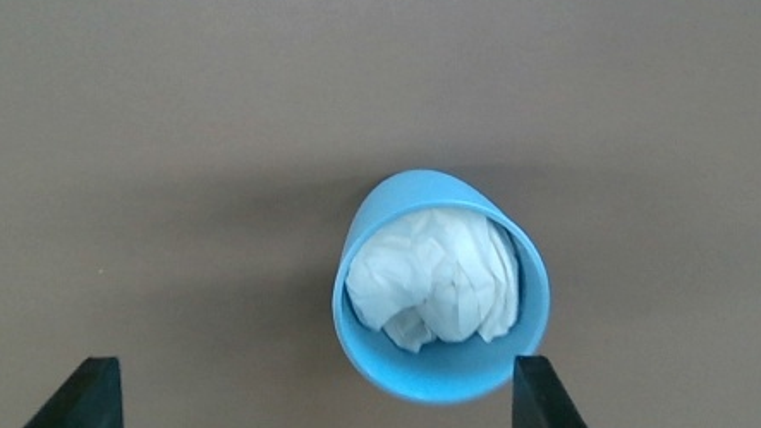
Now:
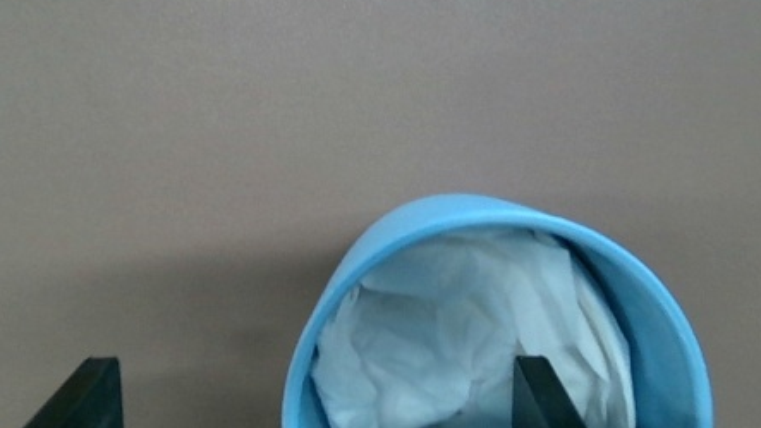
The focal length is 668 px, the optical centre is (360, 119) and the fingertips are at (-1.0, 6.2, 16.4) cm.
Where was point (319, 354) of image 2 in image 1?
[349, 271]
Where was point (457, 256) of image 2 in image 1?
[426, 214]
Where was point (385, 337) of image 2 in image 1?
[383, 259]
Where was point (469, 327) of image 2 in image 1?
[432, 254]
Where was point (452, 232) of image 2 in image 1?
[426, 206]
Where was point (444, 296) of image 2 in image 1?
[417, 236]
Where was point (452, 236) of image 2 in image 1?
[426, 207]
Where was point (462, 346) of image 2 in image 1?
[427, 264]
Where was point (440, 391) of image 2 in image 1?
[414, 288]
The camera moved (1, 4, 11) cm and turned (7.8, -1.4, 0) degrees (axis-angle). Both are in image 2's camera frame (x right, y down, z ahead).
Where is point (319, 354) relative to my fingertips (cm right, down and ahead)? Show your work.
Match in image 1: (349, 271)
Lens distortion: small
Corrected for the turn = (349, 271) rotated by (-7.8, 1.4, 0) degrees = (365, 370)
Parallax in x = 365 - 319 = 46 px
Pixels from centre = 365 - 360 = 5 px
Depth = (focal length · move right - pixels from centre · move ahead) / parallax = (668 · 1 - 5 · 11) / 46 = (668 - 55) / 46 = 613 / 46 = 13.3 cm
Right of the camera = (x - centre x) · depth / focal length = (319 - 360) · 13.3 / 668 = -0.8 cm
Down from the camera = (y - centre y) · depth / focal length = (354 - 119) · 13.3 / 668 = 4.7 cm
Offset = (right, down, depth) - fingertips = (-0.8, 4.7, 13.3) - (-1.0, 6.2, 16.4) = (0.2, -1.5, -3.1) cm
Between the fingers? maybe
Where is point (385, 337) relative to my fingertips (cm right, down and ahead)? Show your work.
Match in image 1: (383, 259)
Lens distortion: small, but there's too little parallax to triangulate reliably
Depth by eye ≈ 15.0 cm
Right of the camera = (x - centre x) · depth / focal length = (385 - 360) · 15.0 / 668 = 0.6 cm
Down from the camera = (y - centre y) · depth / focal length = (337 - 119) · 15.0 / 668 = 4.9 cm
Offset = (right, down, depth) - fingertips = (0.6, 4.9, 15.0) - (-1.0, 6.2, 16.4) = (1.6, -1.3, -1.4) cm
Between the fingers? maybe
